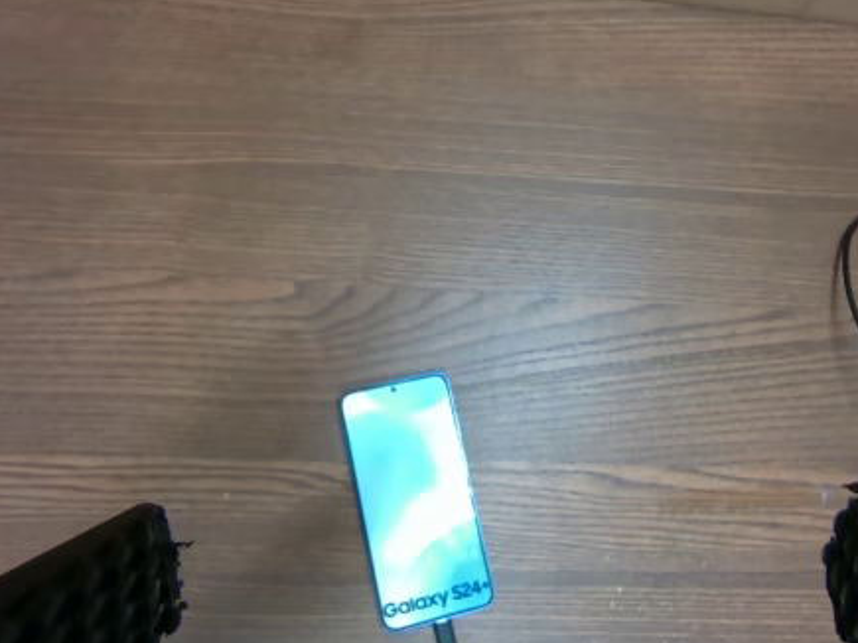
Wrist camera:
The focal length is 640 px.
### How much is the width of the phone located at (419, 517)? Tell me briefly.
The phone located at (419, 517) is roughly 73 mm across.

